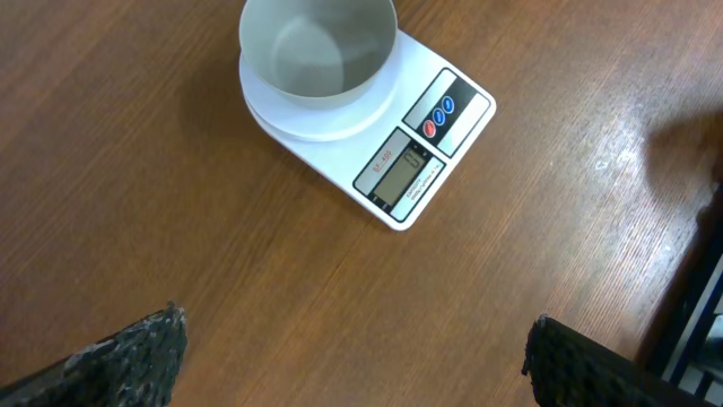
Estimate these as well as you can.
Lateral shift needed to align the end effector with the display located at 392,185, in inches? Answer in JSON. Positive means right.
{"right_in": 1.1}
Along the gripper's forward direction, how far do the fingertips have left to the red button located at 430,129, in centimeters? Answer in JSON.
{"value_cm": 25.4}
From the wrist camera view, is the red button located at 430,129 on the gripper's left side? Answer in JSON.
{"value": false}
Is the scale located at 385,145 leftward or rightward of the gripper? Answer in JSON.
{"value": "right"}
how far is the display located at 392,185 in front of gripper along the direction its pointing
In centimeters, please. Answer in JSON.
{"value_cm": 22.3}
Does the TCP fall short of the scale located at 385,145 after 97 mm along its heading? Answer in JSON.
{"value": true}
